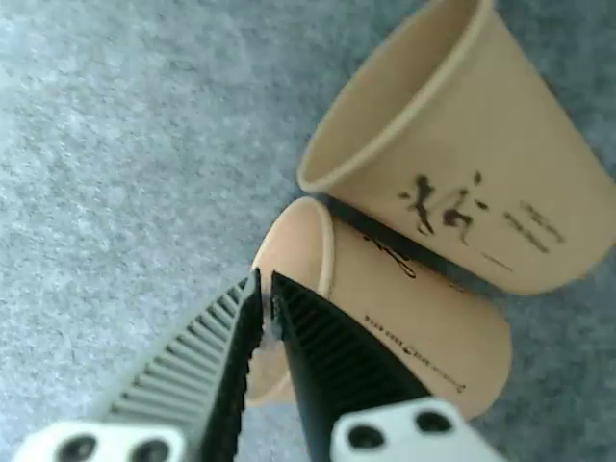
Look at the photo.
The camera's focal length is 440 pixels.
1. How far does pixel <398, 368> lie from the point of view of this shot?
90 mm
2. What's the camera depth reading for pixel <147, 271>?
184 mm
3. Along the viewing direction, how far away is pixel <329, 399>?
85 mm
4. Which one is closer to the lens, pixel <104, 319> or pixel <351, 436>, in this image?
Pixel <351, 436>
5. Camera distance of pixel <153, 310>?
196 mm
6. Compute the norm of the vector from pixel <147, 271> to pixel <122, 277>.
11 mm
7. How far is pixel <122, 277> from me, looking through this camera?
185 mm
